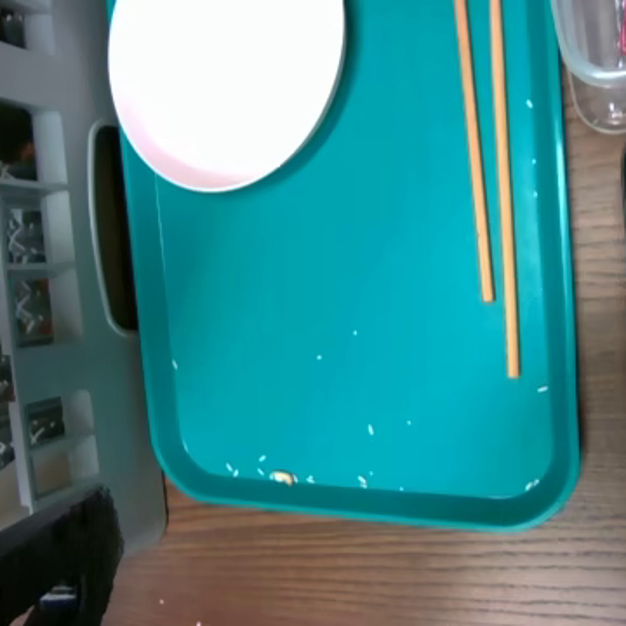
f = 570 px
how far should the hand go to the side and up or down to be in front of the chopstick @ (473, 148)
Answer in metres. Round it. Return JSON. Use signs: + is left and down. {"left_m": -0.05, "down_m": -0.02}
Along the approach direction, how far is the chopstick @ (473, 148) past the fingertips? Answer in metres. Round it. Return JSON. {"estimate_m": 0.25}
